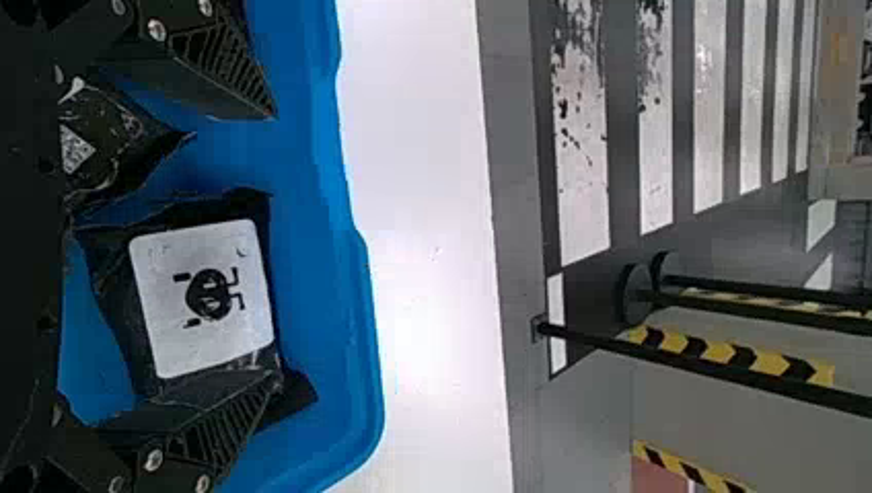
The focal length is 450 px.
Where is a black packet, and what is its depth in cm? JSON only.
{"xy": [116, 140], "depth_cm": 17.8}
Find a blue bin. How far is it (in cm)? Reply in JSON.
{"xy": [276, 157], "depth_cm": 22.9}
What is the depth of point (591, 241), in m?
1.976
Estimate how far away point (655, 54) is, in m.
2.261
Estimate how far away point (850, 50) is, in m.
5.363
